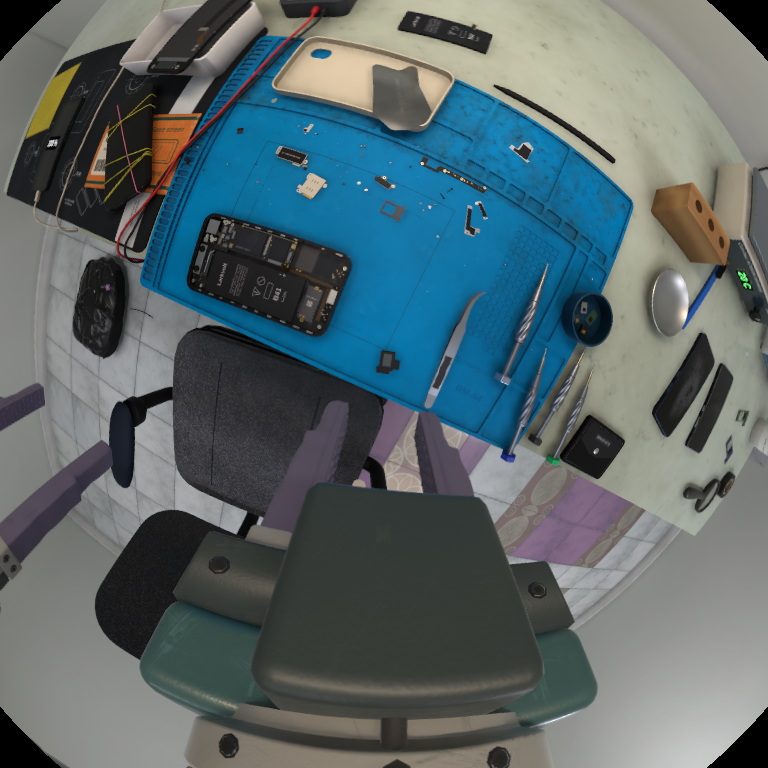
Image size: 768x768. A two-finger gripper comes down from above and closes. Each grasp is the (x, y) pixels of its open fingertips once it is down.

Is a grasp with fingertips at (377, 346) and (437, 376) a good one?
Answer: No

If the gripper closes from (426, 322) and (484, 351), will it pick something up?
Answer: Yes

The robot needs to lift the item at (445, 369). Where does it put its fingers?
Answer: [[439, 330], [472, 343]]

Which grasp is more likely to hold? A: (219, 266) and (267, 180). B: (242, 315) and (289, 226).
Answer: B

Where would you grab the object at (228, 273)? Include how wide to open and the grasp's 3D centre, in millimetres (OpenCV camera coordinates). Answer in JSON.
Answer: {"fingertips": [[246, 318], [280, 223]], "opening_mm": 90, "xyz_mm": [-107, -99, 237]}

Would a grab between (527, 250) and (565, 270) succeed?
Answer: No

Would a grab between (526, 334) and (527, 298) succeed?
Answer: No

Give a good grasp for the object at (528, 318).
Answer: [[509, 315], [537, 328]]

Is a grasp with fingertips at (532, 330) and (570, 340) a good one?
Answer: No

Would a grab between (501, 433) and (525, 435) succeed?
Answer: Yes

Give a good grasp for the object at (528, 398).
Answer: [[510, 404], [537, 411]]

